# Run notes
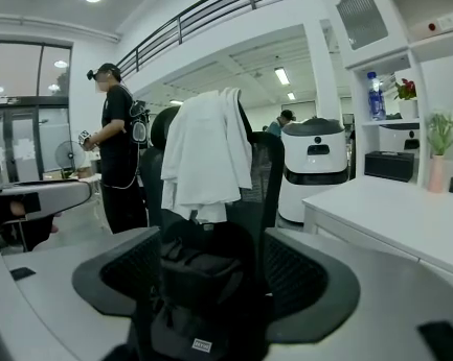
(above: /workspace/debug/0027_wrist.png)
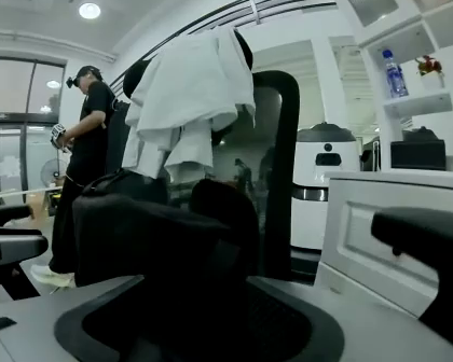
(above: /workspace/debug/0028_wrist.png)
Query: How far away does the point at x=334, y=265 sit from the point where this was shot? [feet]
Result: 1.1 ft
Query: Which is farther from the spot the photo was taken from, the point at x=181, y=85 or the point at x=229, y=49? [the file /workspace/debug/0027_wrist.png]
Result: The point at x=181, y=85
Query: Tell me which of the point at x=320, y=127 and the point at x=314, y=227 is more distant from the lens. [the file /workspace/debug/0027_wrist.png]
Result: The point at x=320, y=127
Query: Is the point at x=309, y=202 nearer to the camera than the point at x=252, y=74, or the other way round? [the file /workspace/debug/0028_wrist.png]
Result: The point at x=252, y=74
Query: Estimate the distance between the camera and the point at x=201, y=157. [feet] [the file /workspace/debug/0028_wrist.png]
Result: 0.9 ft
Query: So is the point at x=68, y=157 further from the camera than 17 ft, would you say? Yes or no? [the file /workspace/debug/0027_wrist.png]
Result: No
